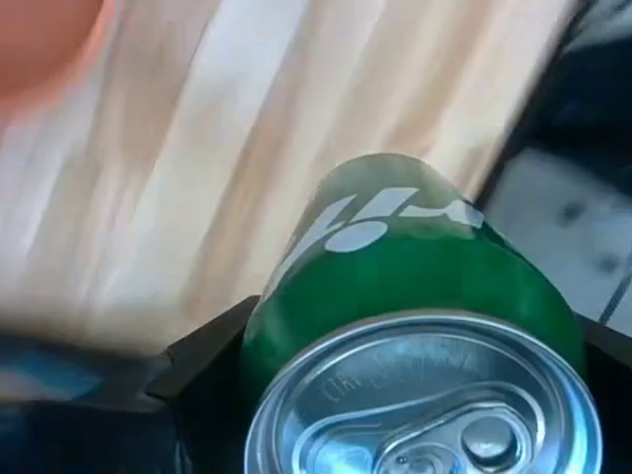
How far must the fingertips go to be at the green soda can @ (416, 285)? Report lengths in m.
about 0.045 metres
